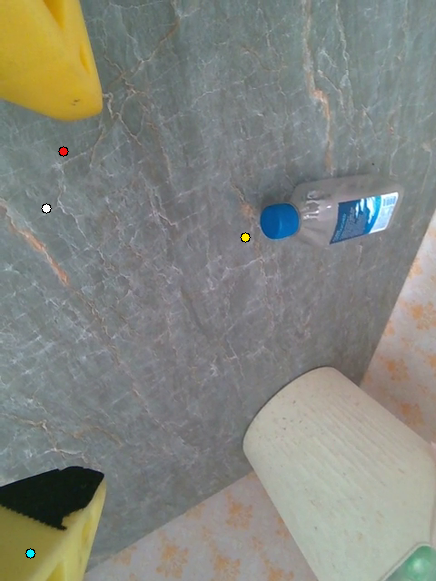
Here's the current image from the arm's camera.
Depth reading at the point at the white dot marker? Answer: ~235 millimeters
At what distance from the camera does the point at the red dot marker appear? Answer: ~223 millimeters
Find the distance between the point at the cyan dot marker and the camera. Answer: ~64 millimeters
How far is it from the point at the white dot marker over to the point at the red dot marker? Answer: ~39 millimeters
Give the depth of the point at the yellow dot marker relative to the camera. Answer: ~345 millimeters
